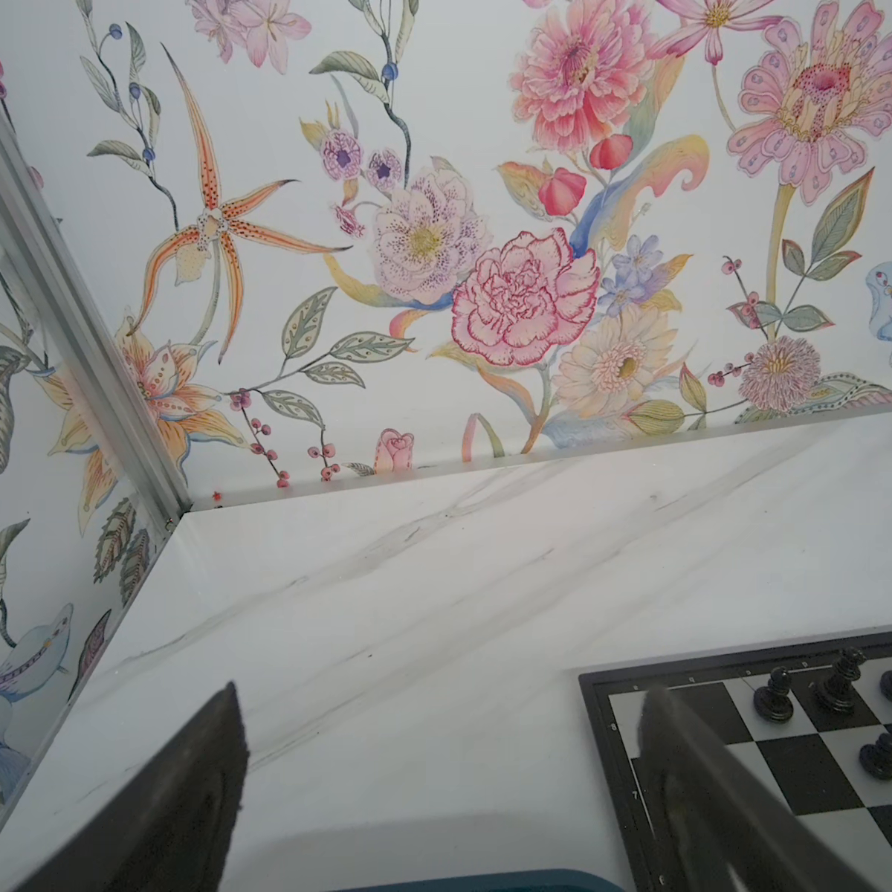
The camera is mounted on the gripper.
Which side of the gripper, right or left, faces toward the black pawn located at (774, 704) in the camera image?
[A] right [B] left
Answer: A
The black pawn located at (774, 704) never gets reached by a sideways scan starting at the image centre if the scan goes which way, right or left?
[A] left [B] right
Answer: A
